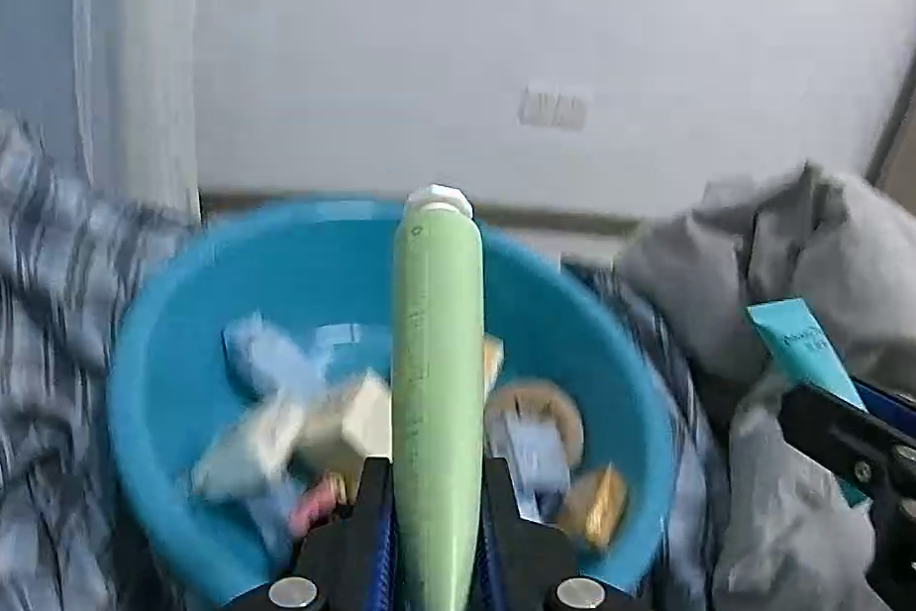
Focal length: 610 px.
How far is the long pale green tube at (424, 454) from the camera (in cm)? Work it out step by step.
Actual span ≈ 1.6 cm
Endpoints: (393, 454), (481, 454)
Span in pixels = 481 - 393 = 88 px
Distance from the camera = focal length * actual span / span in pixels = 610 * 1.6 / 88 = 11.1 cm
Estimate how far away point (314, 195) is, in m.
1.451
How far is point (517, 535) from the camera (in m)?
0.094
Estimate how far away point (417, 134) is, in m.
1.386
